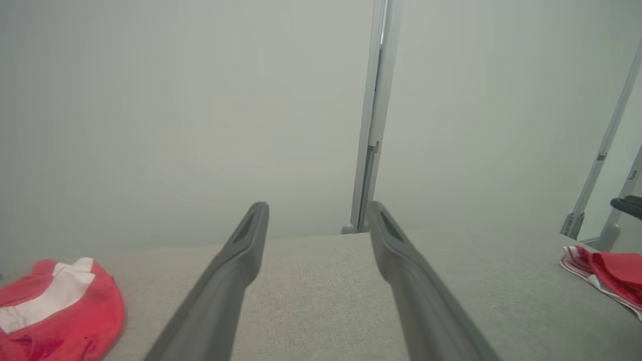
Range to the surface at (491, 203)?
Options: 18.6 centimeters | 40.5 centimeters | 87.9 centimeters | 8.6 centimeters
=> 87.9 centimeters
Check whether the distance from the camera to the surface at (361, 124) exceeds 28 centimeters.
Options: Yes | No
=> Yes
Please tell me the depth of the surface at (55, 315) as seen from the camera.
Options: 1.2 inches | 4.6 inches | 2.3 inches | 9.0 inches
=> 9.0 inches
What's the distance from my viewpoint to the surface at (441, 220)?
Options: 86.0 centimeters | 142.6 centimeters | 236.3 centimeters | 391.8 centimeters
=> 86.0 centimeters
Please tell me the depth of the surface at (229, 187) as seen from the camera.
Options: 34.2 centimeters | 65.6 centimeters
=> 65.6 centimeters
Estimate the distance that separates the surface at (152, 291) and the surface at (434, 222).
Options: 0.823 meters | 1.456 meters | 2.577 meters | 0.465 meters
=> 0.823 meters
